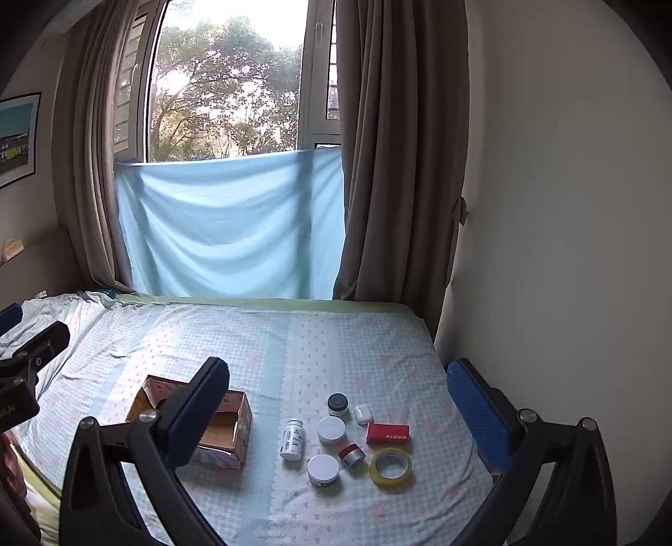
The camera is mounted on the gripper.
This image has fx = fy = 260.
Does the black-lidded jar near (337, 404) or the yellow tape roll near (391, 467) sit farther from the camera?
black-lidded jar

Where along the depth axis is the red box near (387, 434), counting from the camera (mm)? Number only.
490

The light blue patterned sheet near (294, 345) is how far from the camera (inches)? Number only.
30.2

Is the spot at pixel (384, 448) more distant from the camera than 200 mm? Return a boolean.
True

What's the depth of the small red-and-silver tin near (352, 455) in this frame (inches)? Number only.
17.5

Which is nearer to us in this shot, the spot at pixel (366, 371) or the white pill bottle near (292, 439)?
white pill bottle near (292, 439)

